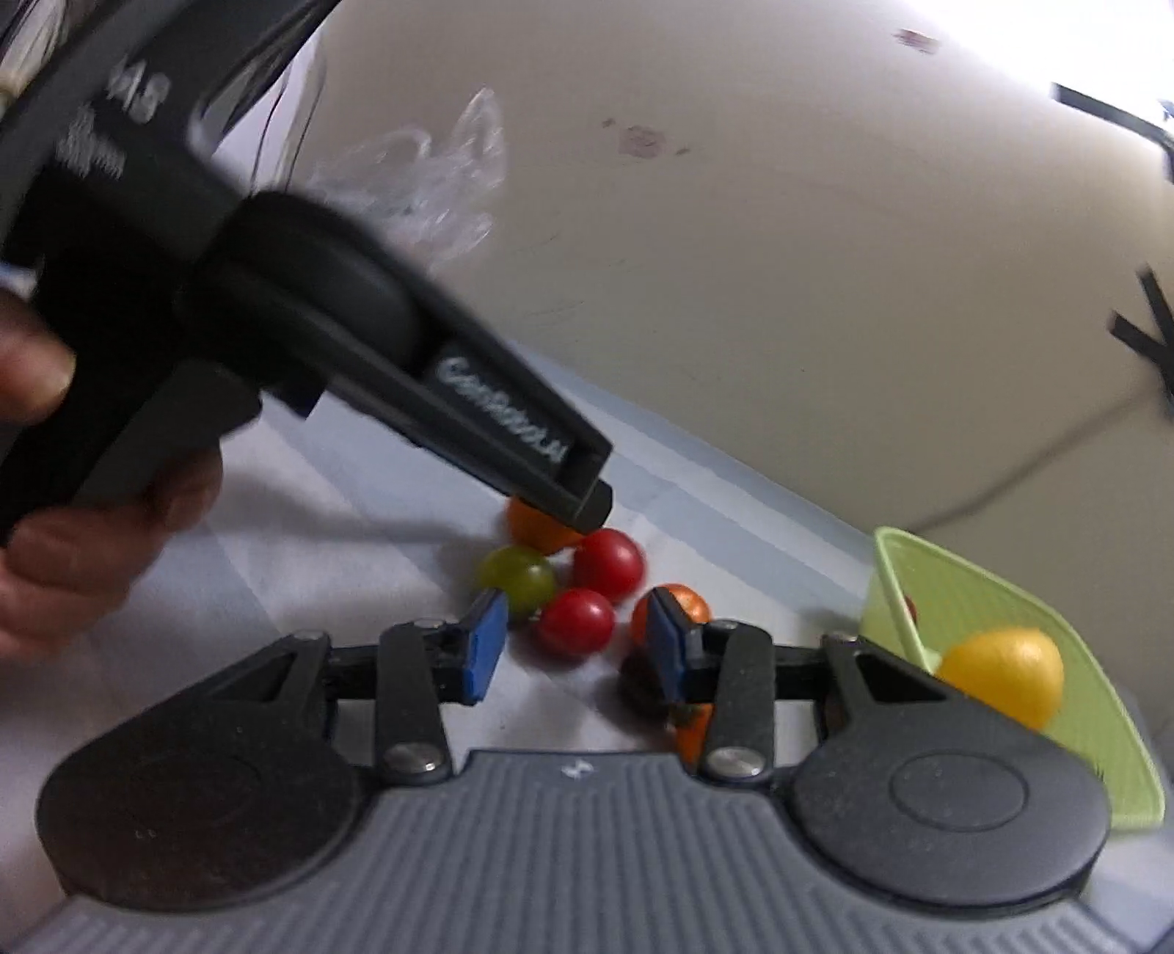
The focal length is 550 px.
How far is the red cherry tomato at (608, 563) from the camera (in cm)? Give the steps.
Physical size ≈ 2.8 cm
Opposite edges: (576, 549), (643, 578)
Size in pixels = √((643 − 576)² + (578 − 549)²) = 73 px
Distance = focal length × physical size / size in pixels = 550 × 2.8 / 73 = 21.1 cm
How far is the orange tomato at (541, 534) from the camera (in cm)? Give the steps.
Physical size ≈ 2.4 cm
Opposite edges: (506, 514), (564, 548)
Size in pixels = √((564 − 506)² + (548 − 514)²) = 67 px
Distance = focal length × physical size / size in pixels = 550 × 2.4 / 67 = 19.7 cm
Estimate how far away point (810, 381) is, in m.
0.390
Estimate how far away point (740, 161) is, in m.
0.366
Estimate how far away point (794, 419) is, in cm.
40.4
